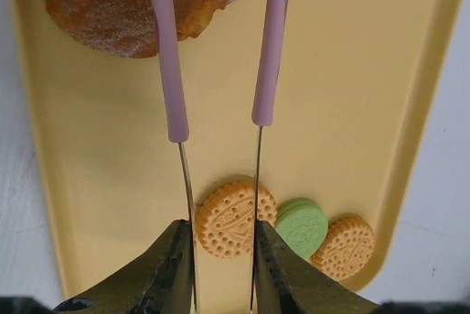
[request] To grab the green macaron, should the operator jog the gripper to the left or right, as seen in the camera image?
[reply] Right
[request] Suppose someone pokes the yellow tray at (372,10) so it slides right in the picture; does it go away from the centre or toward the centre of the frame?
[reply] Away from the centre
